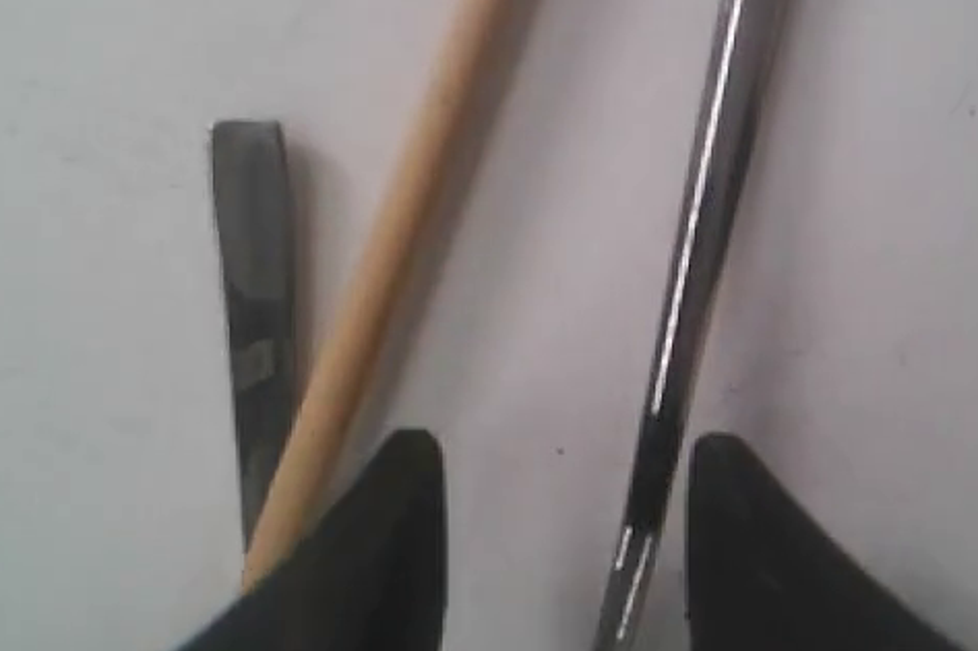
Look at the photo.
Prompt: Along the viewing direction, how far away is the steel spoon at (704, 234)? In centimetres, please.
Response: about 13.8 centimetres

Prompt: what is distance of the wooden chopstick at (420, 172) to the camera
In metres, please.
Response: about 0.139 metres

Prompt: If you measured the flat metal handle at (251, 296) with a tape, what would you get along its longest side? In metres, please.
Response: about 0.050 metres

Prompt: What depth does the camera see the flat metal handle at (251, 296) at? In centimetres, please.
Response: about 14.1 centimetres

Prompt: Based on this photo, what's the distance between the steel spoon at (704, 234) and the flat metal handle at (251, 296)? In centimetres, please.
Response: about 6.3 centimetres

